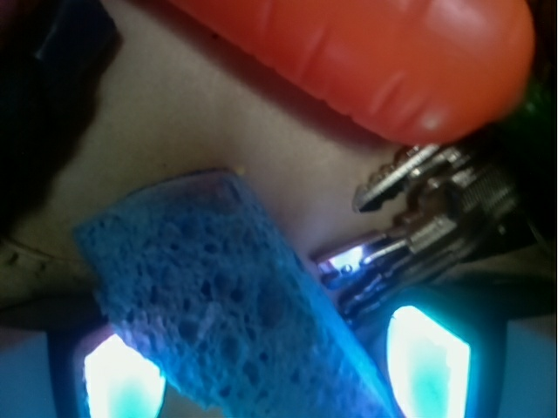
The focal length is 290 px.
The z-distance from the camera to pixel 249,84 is 65 mm.
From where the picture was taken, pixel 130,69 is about 64 mm away.
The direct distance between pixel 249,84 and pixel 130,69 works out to 28 mm.
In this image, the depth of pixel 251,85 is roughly 65 mm.
